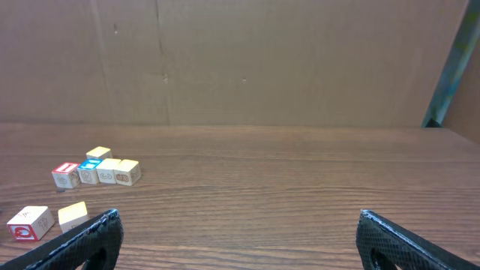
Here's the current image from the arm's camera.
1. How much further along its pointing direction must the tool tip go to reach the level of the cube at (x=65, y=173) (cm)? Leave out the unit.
25.3
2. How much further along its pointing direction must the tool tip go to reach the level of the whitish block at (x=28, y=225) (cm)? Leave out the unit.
14.7
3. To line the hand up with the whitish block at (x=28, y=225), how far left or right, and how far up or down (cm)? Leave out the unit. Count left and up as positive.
(25.5, -15.2)
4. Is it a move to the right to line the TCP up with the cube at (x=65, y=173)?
No.
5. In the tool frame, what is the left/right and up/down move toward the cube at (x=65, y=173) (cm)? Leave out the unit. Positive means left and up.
(27.9, -14.8)
